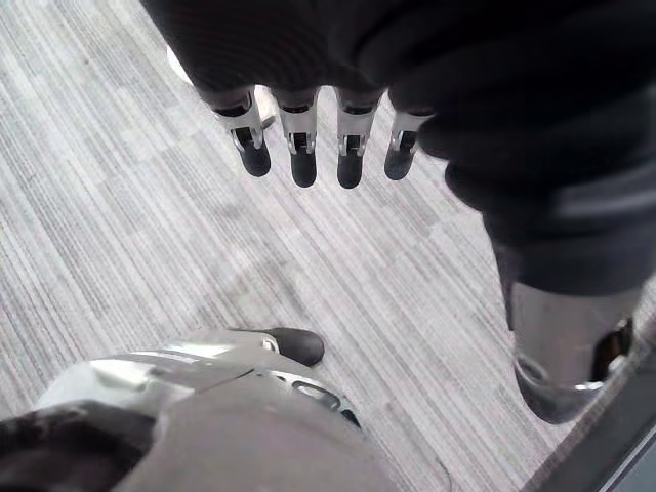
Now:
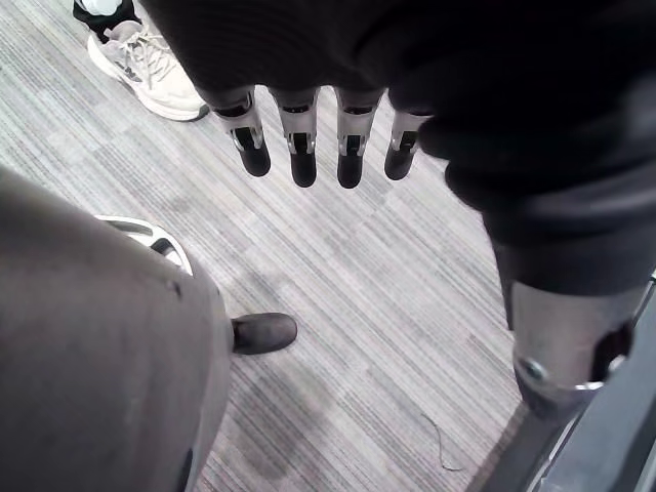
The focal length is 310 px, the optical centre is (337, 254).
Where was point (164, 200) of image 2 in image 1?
[218, 205]
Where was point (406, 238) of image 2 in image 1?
[446, 274]
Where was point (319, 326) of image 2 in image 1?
[345, 350]
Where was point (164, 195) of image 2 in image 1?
[219, 200]
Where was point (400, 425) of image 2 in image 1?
[412, 466]
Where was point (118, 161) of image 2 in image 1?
[181, 163]
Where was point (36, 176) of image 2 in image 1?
[107, 169]
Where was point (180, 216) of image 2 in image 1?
[230, 223]
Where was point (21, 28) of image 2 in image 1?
[108, 23]
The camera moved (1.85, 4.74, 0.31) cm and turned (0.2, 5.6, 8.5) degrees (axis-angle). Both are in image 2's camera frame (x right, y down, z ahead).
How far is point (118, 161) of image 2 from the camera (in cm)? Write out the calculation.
Match in image 1: (181, 163)
Lens distortion: small
Corrected for the turn = (181, 163) rotated by (-0.2, -5.6, -8.5) degrees = (128, 187)
Parallax in y = 187 - 161 = 26 px
Pixels from centre = 187 - 254 = -67 px
Depth = (focal length · move down - pixels from centre · move ahead) / parallax = (310 · 4.74 - (-67) · 0.31) / 26 = (1469.4 - (-20.77)) / 26 = 1490.17 / 26 = 57.3 cm
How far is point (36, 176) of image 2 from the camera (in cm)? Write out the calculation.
Match in image 1: (107, 169)
Lens distortion: small
Corrected for the turn = (107, 169) rotated by (-0.2, -5.6, -8.5) degrees = (45, 203)
Parallax in y = 203 - 176 = 27 px
Pixels from centre = 203 - 254 = -51 px
Depth = (focal length · move down - pixels from centre · move ahead) / parallax = (310 · 4.74 - (-51) · 0.31) / 27 = (1469.4 - (-15.81)) / 27 = 1485.21 / 27 = 55.0 cm
